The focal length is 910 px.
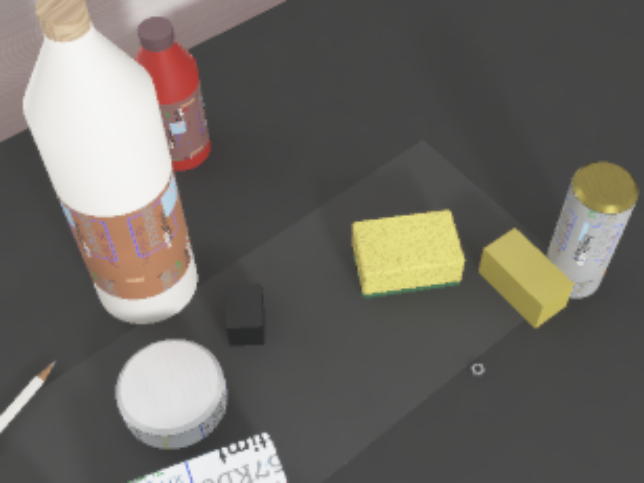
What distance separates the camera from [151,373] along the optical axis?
73.1 cm

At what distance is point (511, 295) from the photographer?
795 mm

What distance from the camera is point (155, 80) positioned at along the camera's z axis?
807 millimetres

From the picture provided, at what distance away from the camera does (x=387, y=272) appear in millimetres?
781

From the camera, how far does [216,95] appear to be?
0.957 meters

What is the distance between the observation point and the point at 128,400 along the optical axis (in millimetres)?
718

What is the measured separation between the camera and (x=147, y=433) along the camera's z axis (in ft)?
2.319
